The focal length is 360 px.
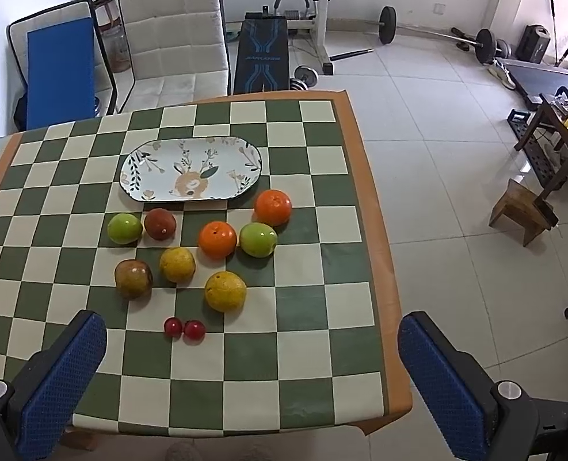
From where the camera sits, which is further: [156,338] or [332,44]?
[332,44]

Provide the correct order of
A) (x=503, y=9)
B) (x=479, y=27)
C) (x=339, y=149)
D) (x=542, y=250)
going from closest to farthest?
(x=339, y=149) < (x=542, y=250) < (x=503, y=9) < (x=479, y=27)

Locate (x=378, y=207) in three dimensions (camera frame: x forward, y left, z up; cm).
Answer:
(65.3, -17.9, 4.1)

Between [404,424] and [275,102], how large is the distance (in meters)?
1.123

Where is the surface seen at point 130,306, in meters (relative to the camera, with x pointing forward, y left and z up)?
(0.534, 0.249, -0.128)

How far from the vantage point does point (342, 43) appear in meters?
2.278

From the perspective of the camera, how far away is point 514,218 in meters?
1.432

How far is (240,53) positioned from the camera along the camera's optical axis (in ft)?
5.989

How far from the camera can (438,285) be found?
135.7 centimetres

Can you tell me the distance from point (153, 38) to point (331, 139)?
3.070ft

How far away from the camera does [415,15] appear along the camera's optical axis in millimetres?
2282

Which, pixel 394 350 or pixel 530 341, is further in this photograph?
pixel 530 341

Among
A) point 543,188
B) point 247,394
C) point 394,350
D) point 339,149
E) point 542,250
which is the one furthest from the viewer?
point 543,188

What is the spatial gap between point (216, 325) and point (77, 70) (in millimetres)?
1120

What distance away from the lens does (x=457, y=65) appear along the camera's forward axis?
7.400ft

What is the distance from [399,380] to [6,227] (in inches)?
31.96

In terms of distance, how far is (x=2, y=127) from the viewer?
1027 millimetres

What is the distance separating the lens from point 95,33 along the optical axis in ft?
3.482

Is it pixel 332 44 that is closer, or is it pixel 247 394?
pixel 247 394

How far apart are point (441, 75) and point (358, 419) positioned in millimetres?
2394

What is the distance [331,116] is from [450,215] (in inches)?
40.77

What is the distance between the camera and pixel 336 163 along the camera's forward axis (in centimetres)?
70.5

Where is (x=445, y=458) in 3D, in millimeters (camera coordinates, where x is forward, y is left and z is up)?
(990, -604, -827)
